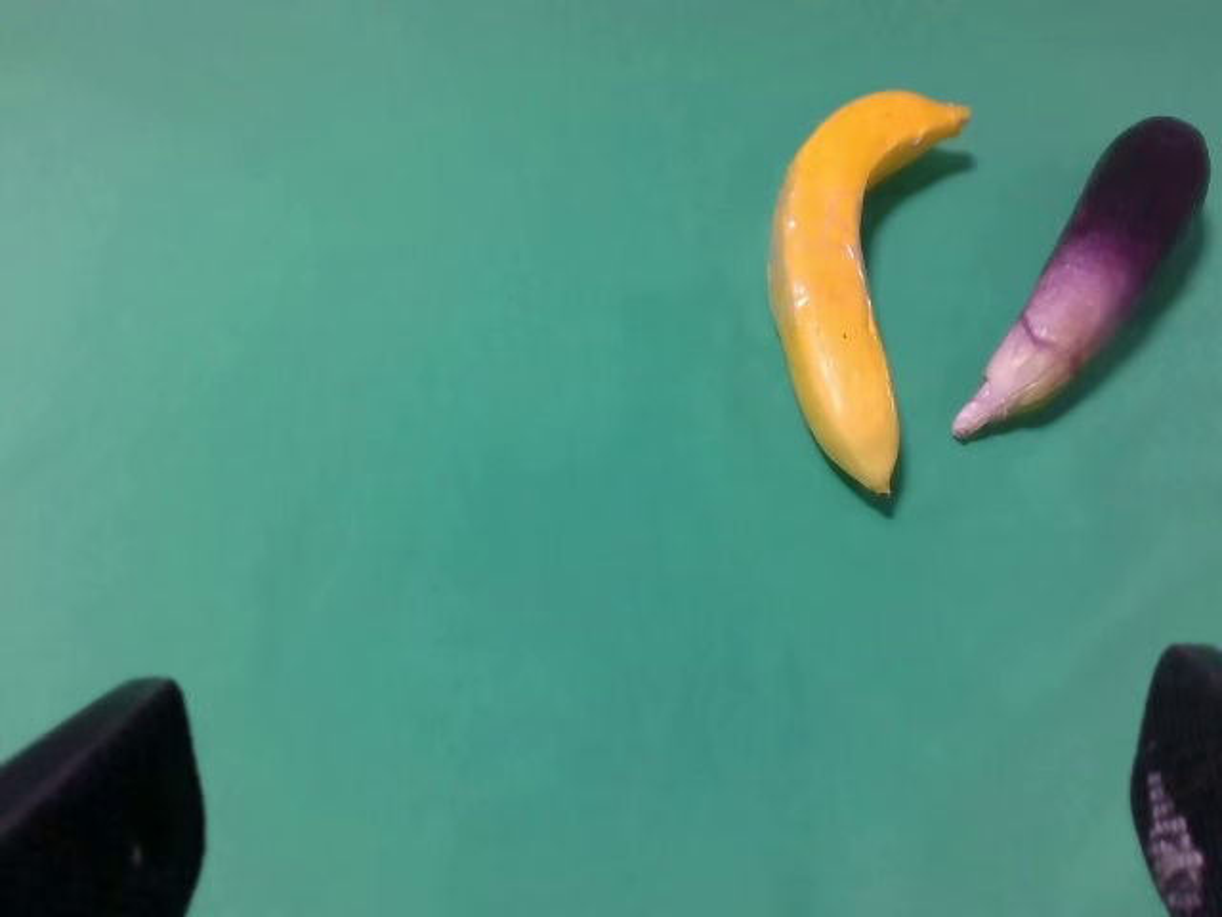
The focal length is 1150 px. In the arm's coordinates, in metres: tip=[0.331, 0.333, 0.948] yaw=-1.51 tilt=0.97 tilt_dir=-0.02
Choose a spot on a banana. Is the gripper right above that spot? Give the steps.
Banana: at (881, 132)
Spot straight below the gripper: below the picture
Gap right in the picture ≈ 0.121 m
Gap up in the picture ≈ 0.307 m
Picture right, in the arm's axes = (cos(yaw), sin(yaw)) = (cos(-1.51), sin(-1.51)) = (0.061, -0.998)
Picture up, in the arm's axes = (-sin(yaw), cos(yaw)) = (0.998, 0.061)
Move = gap right · picture right + gap up · picture up = 0.121 · (0.061, -0.998) + 0.307 · (0.998, 0.061) = (0.314, -0.102) m
Goal = tip + move = (0.331, 0.333) + (0.314, -0.102) = (0.645, 0.231) m
Length of the move = √(0.314² + (-0.102)²) = 0.330 m
Lined up (within 0.02 m)? 0.330 ≥ 0.02, so no
